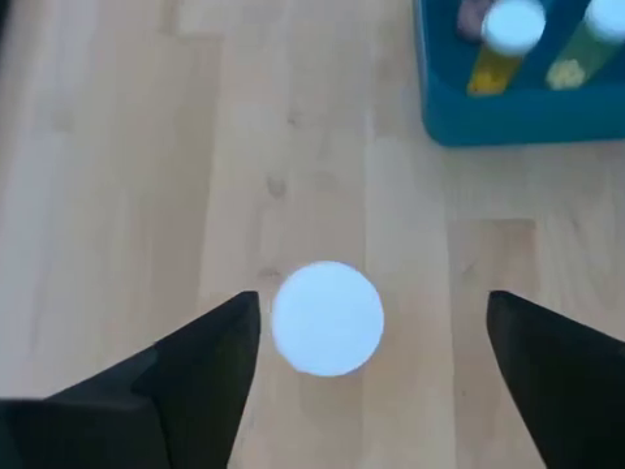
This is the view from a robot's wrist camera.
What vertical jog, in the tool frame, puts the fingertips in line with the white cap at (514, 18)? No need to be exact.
0.08 m up
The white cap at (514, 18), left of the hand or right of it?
right
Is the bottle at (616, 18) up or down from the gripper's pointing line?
up
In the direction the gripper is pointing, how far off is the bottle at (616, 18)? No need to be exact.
about 0.12 m
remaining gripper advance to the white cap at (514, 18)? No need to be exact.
about 0.12 m
